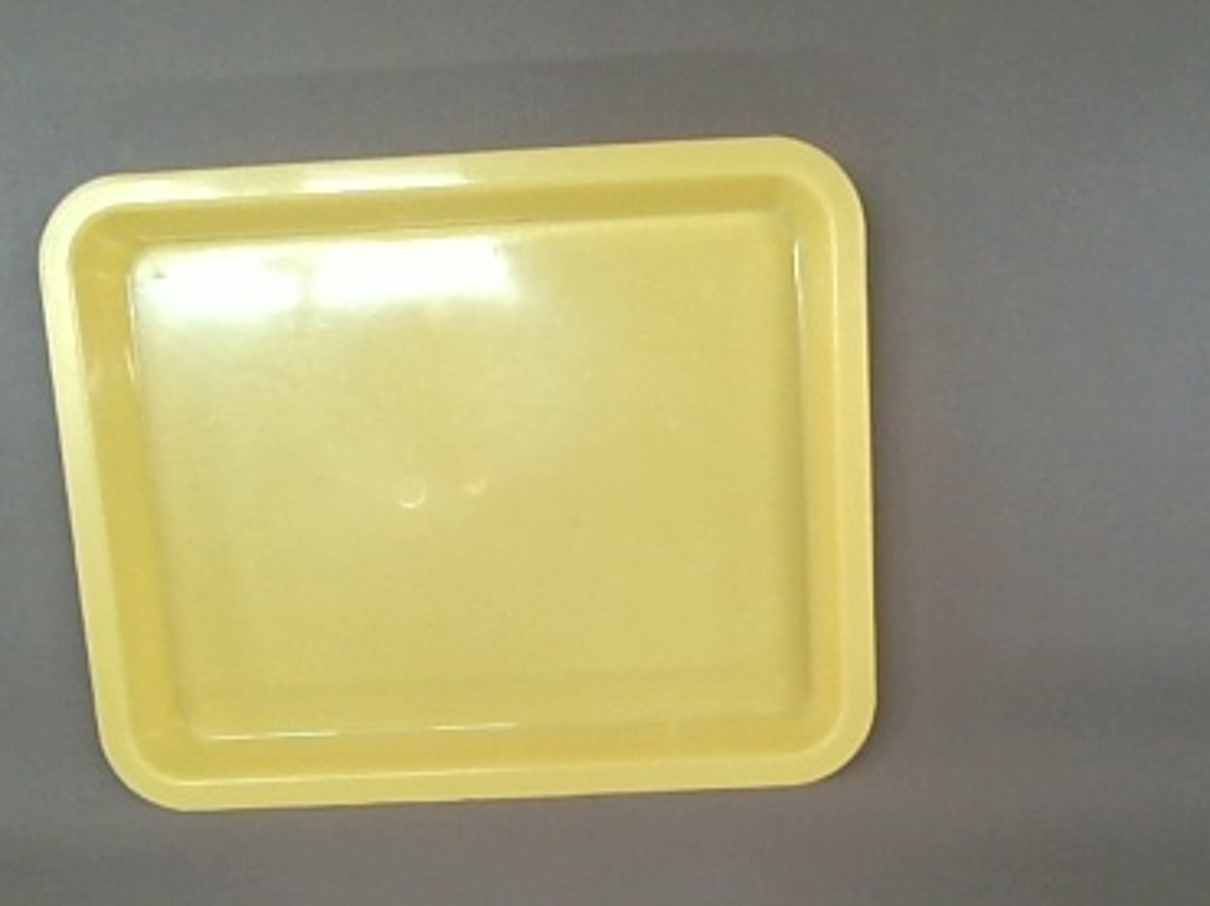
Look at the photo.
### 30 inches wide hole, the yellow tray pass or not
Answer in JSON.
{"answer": true}

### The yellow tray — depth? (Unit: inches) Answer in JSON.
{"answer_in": 21.5}

